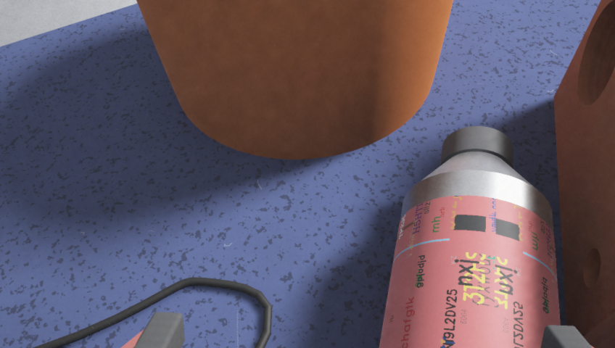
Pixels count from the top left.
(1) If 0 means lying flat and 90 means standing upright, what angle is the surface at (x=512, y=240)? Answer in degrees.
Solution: 16
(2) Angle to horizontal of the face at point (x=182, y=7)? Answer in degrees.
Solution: 90
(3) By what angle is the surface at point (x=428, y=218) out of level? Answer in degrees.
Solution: 41
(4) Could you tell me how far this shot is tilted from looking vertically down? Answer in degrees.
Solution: 38
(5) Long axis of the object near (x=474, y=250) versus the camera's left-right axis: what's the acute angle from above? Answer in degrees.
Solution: 75
